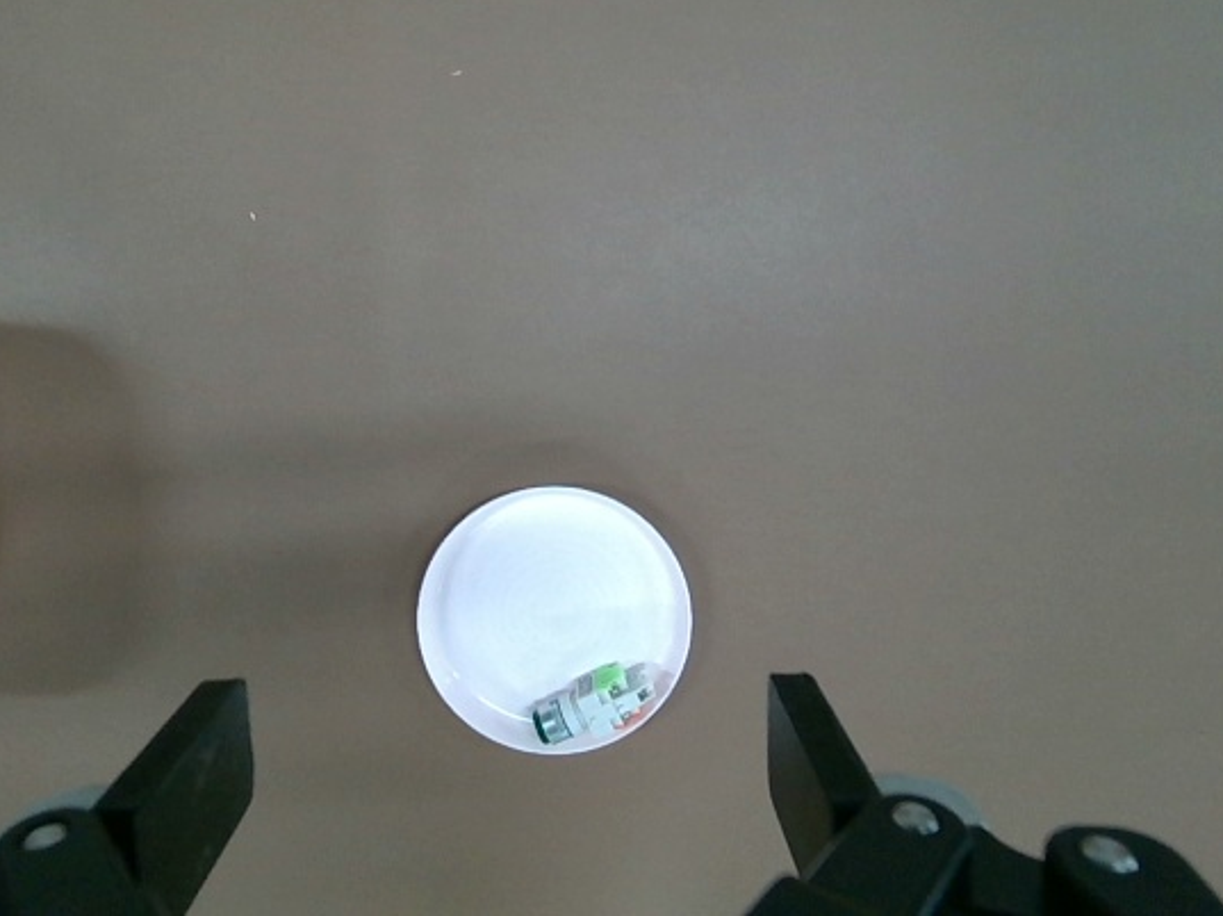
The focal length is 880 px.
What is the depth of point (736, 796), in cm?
61.5
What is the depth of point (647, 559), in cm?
60.1
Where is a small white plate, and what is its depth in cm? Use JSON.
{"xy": [554, 584], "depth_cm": 60.4}
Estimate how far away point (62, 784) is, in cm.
61.4
